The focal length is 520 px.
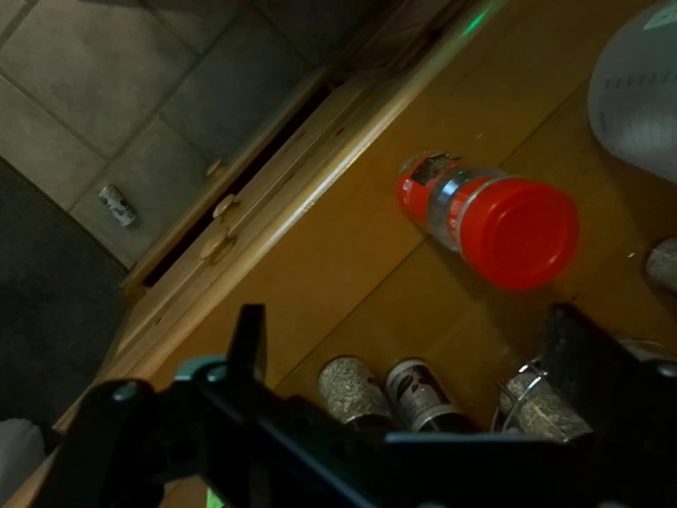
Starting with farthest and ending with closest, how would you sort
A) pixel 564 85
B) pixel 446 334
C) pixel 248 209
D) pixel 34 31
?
pixel 34 31 > pixel 248 209 > pixel 446 334 > pixel 564 85

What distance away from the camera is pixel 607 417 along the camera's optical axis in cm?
12.8

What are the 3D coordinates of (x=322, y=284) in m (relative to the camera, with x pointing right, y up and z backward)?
(-0.012, -0.023, -0.381)

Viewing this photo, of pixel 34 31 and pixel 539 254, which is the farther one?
pixel 34 31

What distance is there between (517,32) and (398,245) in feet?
0.53

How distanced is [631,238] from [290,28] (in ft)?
2.96

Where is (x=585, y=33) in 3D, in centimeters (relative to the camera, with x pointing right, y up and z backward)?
(16.4, 14.7, -35.6)

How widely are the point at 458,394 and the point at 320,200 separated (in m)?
0.20

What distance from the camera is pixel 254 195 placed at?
0.69 meters

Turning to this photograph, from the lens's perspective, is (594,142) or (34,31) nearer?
(594,142)

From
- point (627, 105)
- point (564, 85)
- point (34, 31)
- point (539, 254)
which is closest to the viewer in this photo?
point (539, 254)

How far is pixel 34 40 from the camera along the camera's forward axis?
40.28 inches

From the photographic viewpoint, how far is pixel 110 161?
3.687 ft

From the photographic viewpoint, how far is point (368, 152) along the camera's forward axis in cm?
35.8

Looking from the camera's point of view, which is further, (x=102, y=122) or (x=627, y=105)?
(x=102, y=122)

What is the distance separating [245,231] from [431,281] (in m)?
0.21

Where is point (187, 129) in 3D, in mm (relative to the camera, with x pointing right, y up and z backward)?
(-336, 276, -1131)

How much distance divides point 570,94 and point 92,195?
1.05m

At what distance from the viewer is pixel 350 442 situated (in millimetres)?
87

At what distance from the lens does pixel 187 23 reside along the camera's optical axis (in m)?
1.07

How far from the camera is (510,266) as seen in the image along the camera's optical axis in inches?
9.92

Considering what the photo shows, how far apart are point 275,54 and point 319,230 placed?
0.87 metres

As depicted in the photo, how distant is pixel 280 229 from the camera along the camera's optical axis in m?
0.37
